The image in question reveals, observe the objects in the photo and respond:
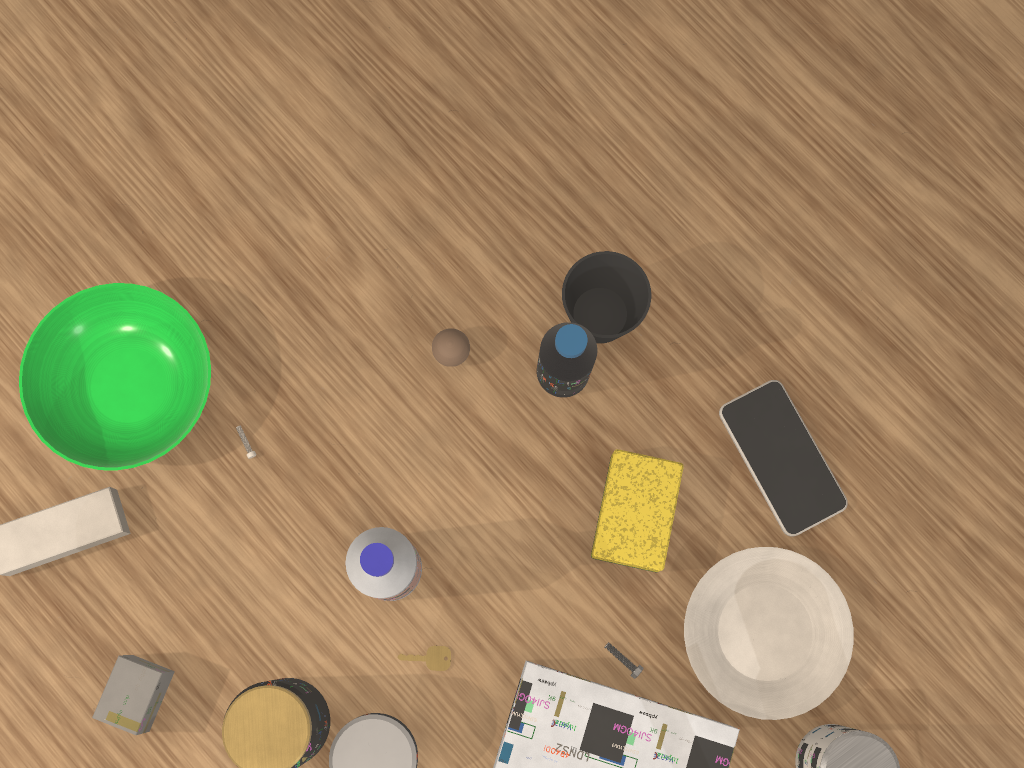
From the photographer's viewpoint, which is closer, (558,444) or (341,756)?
(341,756)

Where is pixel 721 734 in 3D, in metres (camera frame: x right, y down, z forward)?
(0.199, 0.333, 1.263)

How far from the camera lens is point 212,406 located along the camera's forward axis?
4.532 ft

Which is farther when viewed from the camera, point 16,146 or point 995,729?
point 16,146

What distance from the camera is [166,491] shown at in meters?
1.364

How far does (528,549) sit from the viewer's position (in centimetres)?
135.8

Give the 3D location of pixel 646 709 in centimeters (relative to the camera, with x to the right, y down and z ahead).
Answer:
(12.8, 31.0, 126.7)

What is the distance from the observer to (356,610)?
134.4 cm

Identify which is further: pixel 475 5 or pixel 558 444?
pixel 475 5

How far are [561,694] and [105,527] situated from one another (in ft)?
1.579

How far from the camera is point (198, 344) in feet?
4.446

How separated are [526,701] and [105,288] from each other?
589 millimetres

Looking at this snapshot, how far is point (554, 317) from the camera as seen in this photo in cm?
140.5

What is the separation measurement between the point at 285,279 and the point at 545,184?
0.296m

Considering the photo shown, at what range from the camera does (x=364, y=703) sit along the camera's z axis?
1.327 m

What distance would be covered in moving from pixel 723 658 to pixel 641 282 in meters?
0.386

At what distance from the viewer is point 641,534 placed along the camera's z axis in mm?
1324

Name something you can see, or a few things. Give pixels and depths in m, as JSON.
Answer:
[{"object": "bottle", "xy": [383, 564], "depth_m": 1.198}, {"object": "plate", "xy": [768, 633], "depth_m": 1.342}]
